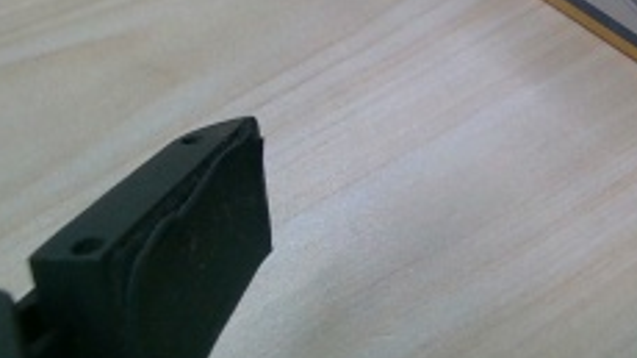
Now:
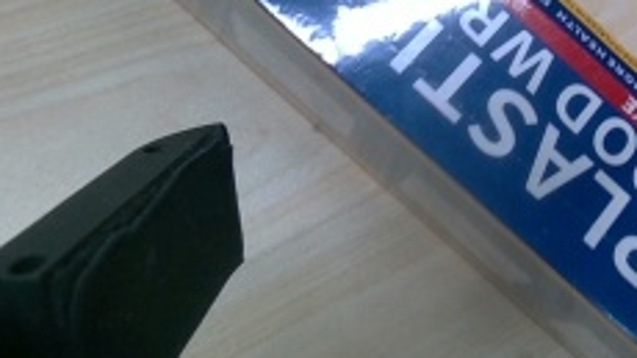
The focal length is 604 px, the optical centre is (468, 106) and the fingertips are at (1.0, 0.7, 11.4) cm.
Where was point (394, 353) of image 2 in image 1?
[577, 130]
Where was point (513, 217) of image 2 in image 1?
out of view
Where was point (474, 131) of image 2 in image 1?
out of view
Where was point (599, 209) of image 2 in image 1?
out of view
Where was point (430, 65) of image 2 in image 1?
out of view
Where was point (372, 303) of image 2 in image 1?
[551, 90]
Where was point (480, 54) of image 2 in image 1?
out of view
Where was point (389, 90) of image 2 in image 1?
out of view
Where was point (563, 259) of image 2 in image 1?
out of view
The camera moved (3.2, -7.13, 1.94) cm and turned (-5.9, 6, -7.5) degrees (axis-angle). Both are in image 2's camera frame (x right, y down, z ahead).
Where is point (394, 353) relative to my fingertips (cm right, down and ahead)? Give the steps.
In image 1: (577, 130)
Lens distortion: small
Corrected for the turn = (577, 130) rotated by (5.9, -6, 7.5) degrees = (513, 78)
Shift in y = 78 - 353 = -275 px
Pixels from centre = 78 - 106 = -28 px
Depth = (focal length * move down - pixels from centre * move ahead) / shift = (604 * (-7.13) - (-28) * 1.94) / (-275) = (-4306.52 - (-54.32)) / (-275) = -4252.2 / (-275) = 15.5 cm
Right of the camera = (x - centre x) * depth / focal length = (394 - 468) * 15.5 / 604 = -1.9 cm
Down from the camera = (y - centre y) * depth / focal length = (353 - 106) * 15.5 / 604 = 6.3 cm
Offset = (right, down, depth) - fingertips = (-1.9, 6.3, 15.5) - (1.0, 0.7, 11.4) = (-2.9, 5.6, 4.1) cm
Would closing now pinch that exact spot? no
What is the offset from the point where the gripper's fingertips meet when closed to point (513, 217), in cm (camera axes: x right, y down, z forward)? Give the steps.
In image 1: out of view, so can't triangulate
Estimated depth: about 11.5 cm
Right of the camera = (x - centre x) * depth / focal length = (513 - 468) * 11.5 / 604 = 0.9 cm
Down from the camera = (y - centre y) * depth / focal length = (217 - 106) * 11.5 / 604 = 2.1 cm
Offset = (right, down, depth) - fingertips = (0.9, 2.1, 11.5) - (1.0, 0.7, 11.4) = (-0.1, 1.4, 0.1) cm
Would closing now pinch that exact spot? maybe
